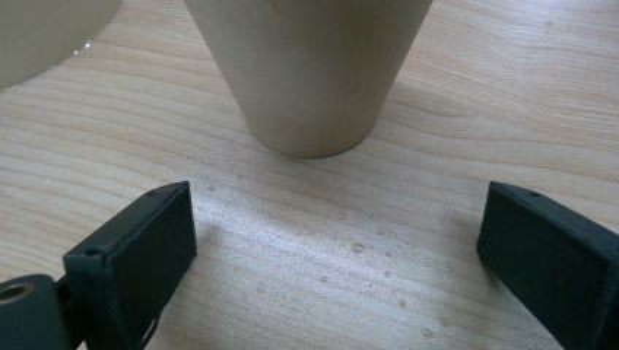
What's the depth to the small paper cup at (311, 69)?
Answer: 2.8 inches
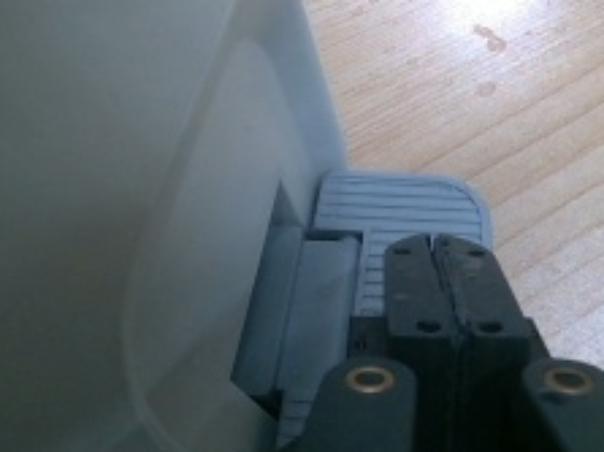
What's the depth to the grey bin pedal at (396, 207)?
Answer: 4.6 inches
